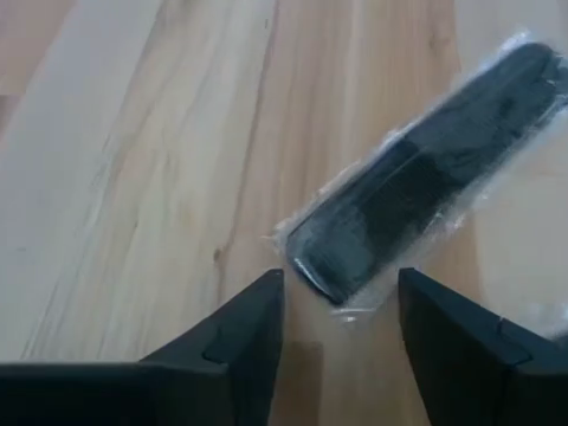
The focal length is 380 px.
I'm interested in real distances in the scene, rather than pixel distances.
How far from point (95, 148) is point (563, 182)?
0.542 ft

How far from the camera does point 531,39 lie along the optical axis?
0.481 feet

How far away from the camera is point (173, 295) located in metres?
0.119

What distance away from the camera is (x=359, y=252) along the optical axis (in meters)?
0.117

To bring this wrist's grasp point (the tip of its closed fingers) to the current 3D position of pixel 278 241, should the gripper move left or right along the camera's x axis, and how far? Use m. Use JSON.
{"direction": "left", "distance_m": 0.020}

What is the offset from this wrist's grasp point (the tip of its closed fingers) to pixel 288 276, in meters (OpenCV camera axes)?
(-0.017, -0.001, 0.009)

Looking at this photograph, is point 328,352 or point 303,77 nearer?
point 328,352

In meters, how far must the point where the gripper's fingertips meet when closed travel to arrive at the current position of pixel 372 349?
0.019

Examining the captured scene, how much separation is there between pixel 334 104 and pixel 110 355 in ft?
0.365

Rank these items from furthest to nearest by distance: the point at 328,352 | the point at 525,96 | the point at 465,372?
the point at 525,96
the point at 328,352
the point at 465,372

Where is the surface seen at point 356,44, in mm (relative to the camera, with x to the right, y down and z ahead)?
(30, -69, 156)

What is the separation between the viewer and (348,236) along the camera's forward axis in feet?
0.392

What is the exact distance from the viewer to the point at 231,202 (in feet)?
0.429

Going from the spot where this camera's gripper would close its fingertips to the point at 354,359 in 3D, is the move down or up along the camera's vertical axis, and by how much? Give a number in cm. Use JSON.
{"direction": "down", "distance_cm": 2.0}

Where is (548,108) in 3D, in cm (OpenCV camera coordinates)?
(9.6, -3.8, 13.1)

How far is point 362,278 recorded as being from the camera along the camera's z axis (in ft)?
0.372

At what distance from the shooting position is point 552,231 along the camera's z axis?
0.112 metres

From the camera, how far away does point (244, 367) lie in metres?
0.063

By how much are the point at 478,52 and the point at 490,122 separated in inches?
1.40

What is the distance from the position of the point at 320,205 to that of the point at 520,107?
0.082 metres

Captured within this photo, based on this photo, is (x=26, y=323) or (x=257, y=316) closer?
(x=257, y=316)

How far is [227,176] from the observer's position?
0.444 feet

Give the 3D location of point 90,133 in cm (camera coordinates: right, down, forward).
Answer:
(-7.4, -3.1, 15.2)

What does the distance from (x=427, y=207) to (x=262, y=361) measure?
0.074 meters

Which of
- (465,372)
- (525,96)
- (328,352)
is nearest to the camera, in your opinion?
(465,372)

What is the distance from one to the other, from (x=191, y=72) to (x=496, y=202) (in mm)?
126
